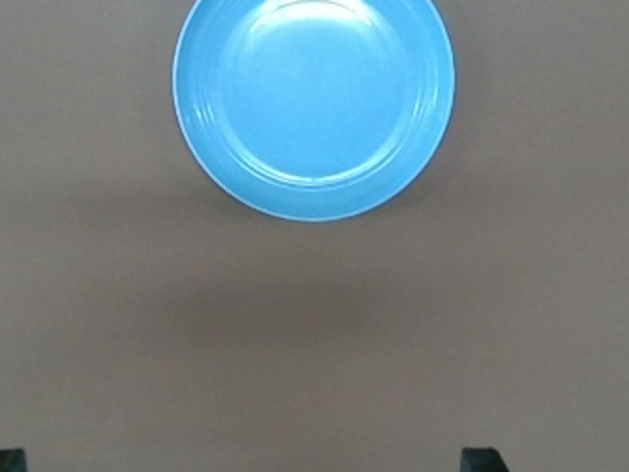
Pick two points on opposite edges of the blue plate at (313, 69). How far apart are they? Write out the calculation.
True span ≈ 19.6 cm
Opposite edges: (175, 79), (453, 79)
Span in pixels = 453 - 175 = 278 px
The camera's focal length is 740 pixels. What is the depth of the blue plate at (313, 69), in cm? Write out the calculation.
Distance from the camera = focal length · true span / span in pixels = 740 · 19.6 / 278 = 52.2 cm
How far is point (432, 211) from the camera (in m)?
0.56
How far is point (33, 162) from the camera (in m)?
0.55
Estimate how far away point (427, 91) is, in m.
0.53
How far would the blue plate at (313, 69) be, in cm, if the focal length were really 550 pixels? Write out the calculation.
Distance from the camera = focal length · true span / span in pixels = 550 · 19.6 / 278 = 38.8 cm
